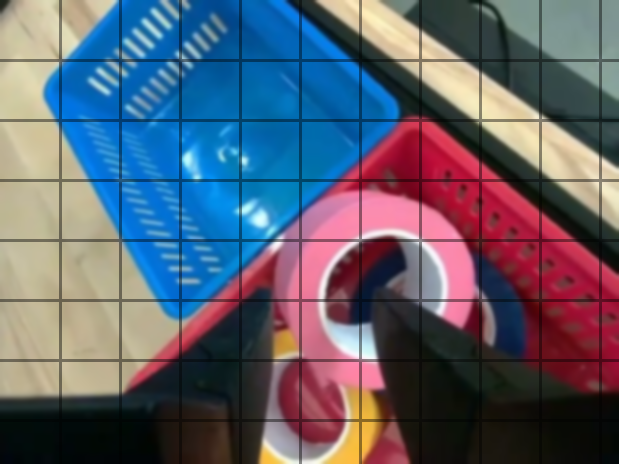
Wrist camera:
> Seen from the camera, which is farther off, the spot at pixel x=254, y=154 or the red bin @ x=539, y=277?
spot at pixel x=254, y=154
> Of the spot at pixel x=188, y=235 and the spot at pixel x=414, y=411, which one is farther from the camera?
spot at pixel x=188, y=235
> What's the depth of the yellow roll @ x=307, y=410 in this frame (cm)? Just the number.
17.8
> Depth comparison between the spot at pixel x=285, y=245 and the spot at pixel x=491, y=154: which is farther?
spot at pixel x=491, y=154
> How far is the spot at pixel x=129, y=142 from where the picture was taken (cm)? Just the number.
23.0
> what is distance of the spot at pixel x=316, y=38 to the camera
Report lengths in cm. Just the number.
15.7
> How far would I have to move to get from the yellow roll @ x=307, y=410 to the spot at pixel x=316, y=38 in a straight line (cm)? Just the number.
15.2
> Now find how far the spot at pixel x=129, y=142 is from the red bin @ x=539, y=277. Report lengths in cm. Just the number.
21.0
